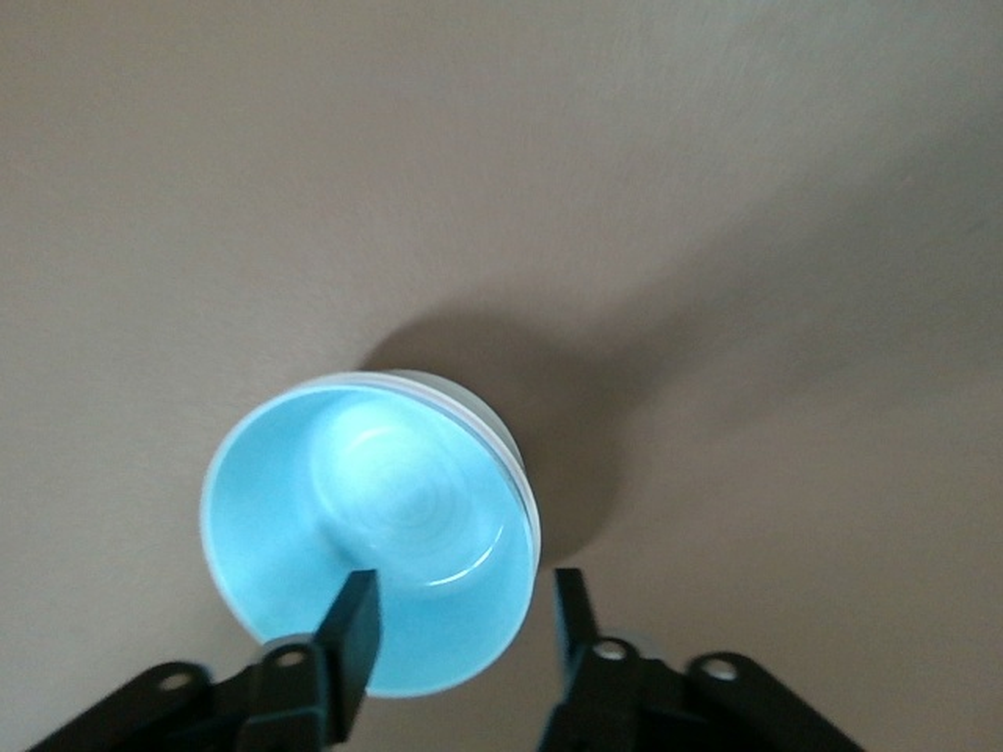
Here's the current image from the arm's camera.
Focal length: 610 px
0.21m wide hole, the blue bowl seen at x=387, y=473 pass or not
Yes
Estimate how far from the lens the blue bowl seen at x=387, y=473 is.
Approximately 24.1cm
